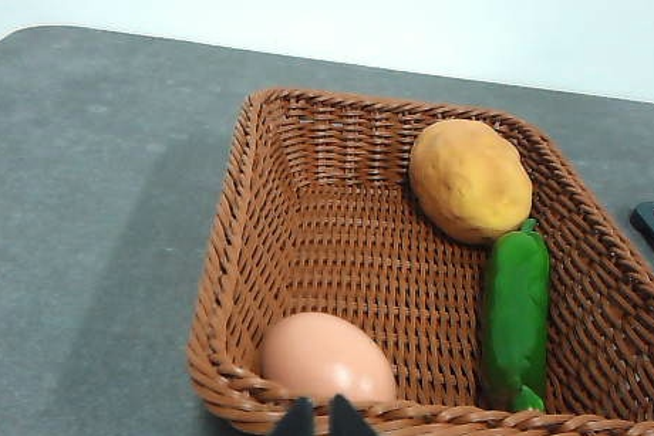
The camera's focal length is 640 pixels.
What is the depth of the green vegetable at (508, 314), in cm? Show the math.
Real span ≈ 2.8 cm
Endpoints: (484, 313), (546, 316)
Apparent span = √((546 − 484)² + (316 − 313)²) = 62 px
Depth = focal length × real span / apparent span = 640 × 2.8 / 62 = 28.9 cm
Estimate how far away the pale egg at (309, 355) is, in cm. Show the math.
Real span ≈ 4.8 cm
Endpoints: (261, 352), (387, 361)
Apparent span = √((387 − 261)² + (361 − 352)²) = 126 px
Depth = focal length × real span / apparent span = 640 × 4.8 / 126 = 24.4 cm
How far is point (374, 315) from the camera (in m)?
0.32
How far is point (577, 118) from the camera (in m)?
0.65
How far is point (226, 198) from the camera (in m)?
0.30
